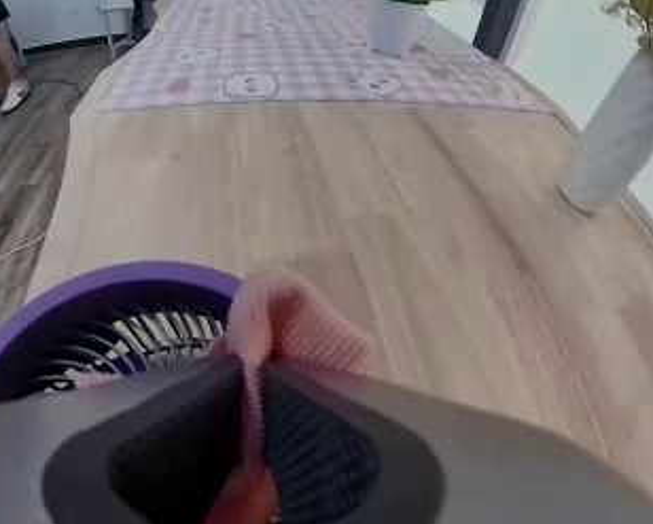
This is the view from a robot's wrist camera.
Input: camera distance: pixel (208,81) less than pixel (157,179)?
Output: No.
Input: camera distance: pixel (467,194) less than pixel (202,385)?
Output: No.
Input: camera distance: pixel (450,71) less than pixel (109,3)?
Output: Yes.
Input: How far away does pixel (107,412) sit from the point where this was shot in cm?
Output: Approx. 6.2 centimeters.
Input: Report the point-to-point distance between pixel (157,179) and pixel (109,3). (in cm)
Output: Approx. 303.2 centimeters.
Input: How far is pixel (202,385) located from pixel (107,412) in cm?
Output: Approx. 2.9 centimeters.
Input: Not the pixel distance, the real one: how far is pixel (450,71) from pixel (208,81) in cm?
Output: Approx. 41.6 centimeters.
